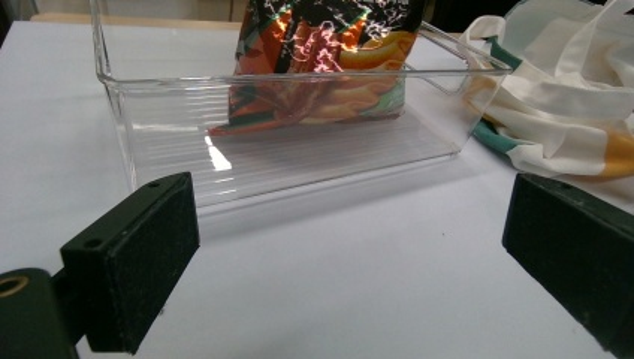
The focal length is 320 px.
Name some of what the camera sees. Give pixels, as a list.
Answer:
- chip bag [322, 68]
- tray [148, 141]

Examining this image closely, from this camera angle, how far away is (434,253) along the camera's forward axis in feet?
0.623

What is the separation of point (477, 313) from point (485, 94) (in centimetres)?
16.0

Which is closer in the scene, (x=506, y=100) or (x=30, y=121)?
(x=30, y=121)

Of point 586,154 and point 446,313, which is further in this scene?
point 586,154

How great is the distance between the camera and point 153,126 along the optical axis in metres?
0.154

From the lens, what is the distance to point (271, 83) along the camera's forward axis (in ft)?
0.550

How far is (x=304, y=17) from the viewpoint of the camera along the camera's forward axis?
20.0 cm

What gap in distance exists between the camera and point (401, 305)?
16.1 cm

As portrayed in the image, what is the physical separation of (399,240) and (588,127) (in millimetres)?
194

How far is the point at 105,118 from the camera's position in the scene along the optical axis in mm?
230

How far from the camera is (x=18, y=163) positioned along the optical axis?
0.602 feet

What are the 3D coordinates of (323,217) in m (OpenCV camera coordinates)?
(0.005, 0.023, 0.196)

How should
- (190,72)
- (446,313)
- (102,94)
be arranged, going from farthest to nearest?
(190,72)
(102,94)
(446,313)

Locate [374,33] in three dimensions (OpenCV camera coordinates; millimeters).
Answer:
(38, -93, 206)

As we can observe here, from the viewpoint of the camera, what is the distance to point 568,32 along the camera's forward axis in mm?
368

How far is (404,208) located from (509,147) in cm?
13.4

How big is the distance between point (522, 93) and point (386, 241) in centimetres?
19.6
